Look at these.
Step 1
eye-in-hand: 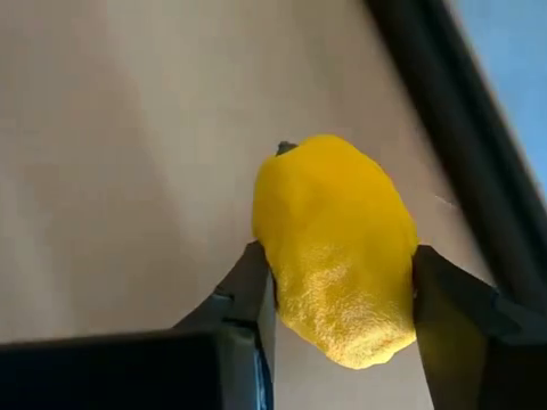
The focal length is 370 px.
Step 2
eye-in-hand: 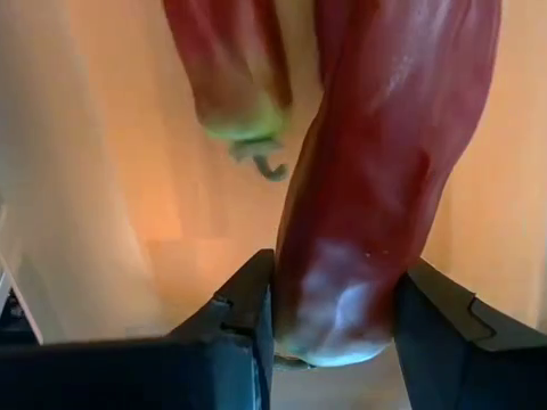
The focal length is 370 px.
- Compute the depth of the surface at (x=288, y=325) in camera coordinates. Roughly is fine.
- About 8 centimetres
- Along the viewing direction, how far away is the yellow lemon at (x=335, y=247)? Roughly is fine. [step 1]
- About 9 centimetres
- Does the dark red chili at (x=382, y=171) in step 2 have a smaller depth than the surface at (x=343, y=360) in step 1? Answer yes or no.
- Yes
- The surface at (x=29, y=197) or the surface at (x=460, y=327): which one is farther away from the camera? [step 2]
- The surface at (x=29, y=197)
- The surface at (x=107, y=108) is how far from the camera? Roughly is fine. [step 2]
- About 19 centimetres
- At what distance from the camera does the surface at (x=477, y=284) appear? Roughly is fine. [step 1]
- About 8 centimetres
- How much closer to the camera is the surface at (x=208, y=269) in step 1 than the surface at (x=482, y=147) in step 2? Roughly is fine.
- 3 centimetres
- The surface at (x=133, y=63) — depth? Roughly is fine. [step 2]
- About 18 centimetres
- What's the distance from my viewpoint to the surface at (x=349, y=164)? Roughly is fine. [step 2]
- About 7 centimetres
